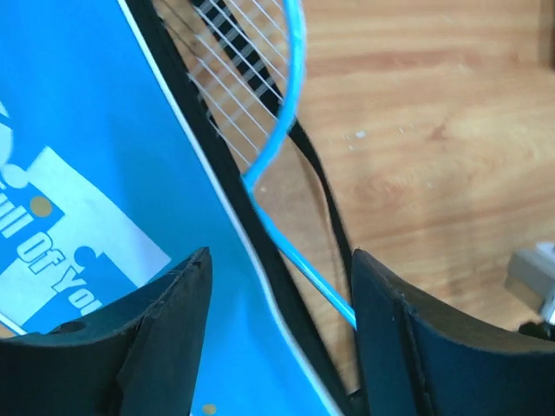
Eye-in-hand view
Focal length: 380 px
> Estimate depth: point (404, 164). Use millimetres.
approximately 310 millimetres
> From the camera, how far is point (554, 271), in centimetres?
approximately 18.3 centimetres
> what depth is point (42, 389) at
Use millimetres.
approximately 48 millimetres
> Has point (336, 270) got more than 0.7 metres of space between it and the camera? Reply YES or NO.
NO
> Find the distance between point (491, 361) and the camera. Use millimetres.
approximately 49 millimetres
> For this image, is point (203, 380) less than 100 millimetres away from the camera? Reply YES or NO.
NO
